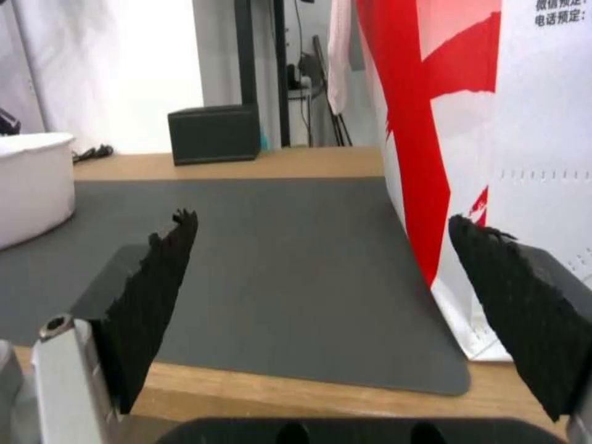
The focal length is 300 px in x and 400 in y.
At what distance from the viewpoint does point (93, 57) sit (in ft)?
2.867

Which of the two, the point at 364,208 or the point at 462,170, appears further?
the point at 364,208

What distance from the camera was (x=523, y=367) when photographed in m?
0.088

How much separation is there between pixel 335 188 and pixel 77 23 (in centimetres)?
86.3

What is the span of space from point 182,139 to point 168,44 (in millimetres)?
255

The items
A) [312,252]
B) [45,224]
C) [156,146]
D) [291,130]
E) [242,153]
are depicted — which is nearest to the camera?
[312,252]

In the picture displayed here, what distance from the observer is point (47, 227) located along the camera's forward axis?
43.2 centimetres

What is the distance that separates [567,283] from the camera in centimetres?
8.0

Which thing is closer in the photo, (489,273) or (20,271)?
(489,273)

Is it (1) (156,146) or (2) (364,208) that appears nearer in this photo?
(2) (364,208)

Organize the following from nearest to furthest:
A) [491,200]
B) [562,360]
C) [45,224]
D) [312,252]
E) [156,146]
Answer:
[562,360] < [491,200] < [312,252] < [45,224] < [156,146]

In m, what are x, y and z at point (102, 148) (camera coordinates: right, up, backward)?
(-0.586, 0.165, -0.900)

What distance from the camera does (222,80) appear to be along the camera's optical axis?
3.141ft

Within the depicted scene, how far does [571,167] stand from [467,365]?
11.4 cm

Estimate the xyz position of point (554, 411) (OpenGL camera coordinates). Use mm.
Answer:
(68, -38, -79)

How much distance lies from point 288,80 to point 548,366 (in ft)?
7.145

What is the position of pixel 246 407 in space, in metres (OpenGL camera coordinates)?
(-0.033, -0.093, -0.200)

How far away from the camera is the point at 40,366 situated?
0.062 m

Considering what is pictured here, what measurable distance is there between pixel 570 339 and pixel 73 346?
11.6 centimetres

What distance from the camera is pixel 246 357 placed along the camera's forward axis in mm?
231

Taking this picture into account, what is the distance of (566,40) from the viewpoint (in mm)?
161

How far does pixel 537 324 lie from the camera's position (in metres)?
0.082

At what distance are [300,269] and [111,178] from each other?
1.881 feet
